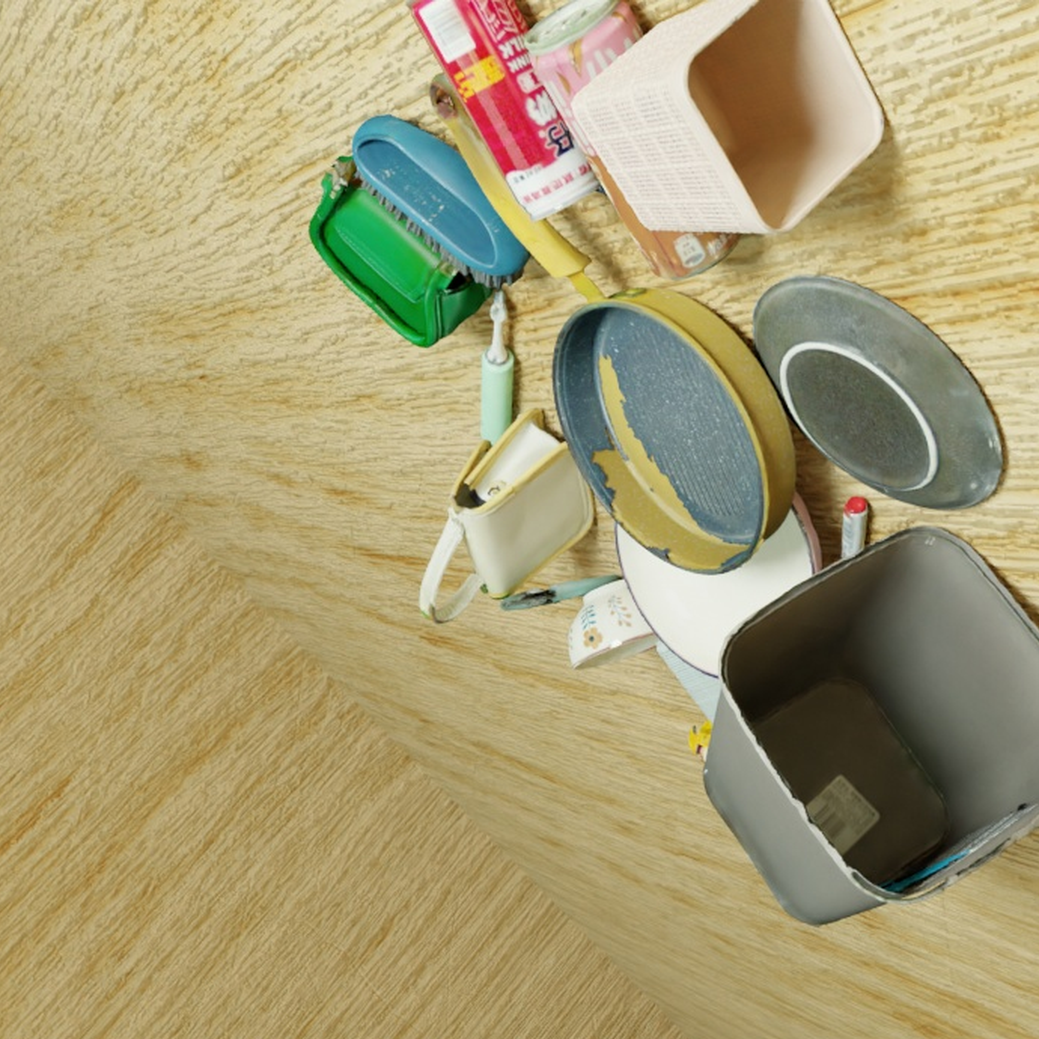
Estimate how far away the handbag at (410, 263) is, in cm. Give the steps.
Edge pixels: (324, 179), (470, 317)
Actual span across the line of sight ≈ 14.6 cm
Span in the image = √((470 - 324)² + (317 - 179)²) = 201 px
Focal length ≈ 1380 px
Depth = focal length · actual span / span in the image = 1380 · 14.6 / 201 = 100.2 cm
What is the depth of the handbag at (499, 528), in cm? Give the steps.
Edge pixels: (418, 606), (582, 475)
Actual span across the line of sight ≈ 17.7 cm
Span in the image = √((582 - 418)² + (606 - 475)²) = 210 px
Depth = focal length · actual span / span in the image = 1380 · 17.7 / 210 = 116.3 cm
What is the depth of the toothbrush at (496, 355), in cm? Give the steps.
Edge pixels: (500, 287), (496, 441)
Actual span across the line of sight ≈ 12.5 cm
Span in the image = √((500 - 496)² + (441 - 287)²) = 154 px
Depth = focal length · actual span / span in the image = 1380 · 12.5 / 154 = 112.0 cm
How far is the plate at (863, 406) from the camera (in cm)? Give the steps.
Edge pixels: (771, 286), (985, 499)
Actual span across the line of sight ≈ 17.8 cm
Span in the image = √((985 - 771)² + (499 - 286)²) = 302 px
Depth = focal length · actual span / span in the image = 1380 · 17.8 / 302 = 81.3 cm
